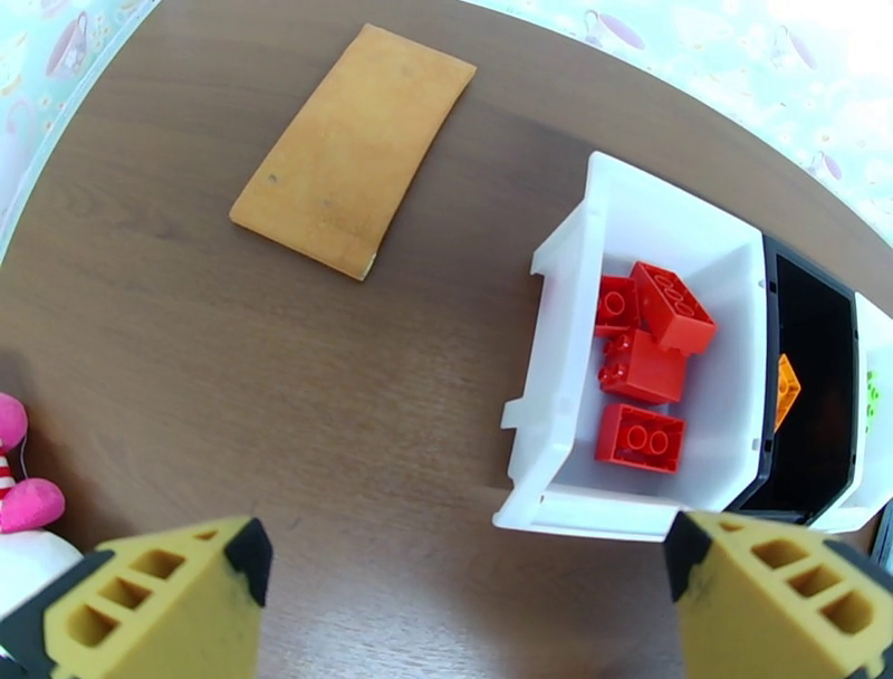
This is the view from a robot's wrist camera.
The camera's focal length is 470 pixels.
If the robot picked up the flat orange card seen at <352, 150>, it would carry it to the black bin seen at <809, 324> by moving it to the right in the frame.
The way the flat orange card seen at <352, 150> must go, vertically in the frame, to land at the black bin seen at <809, 324> is down.
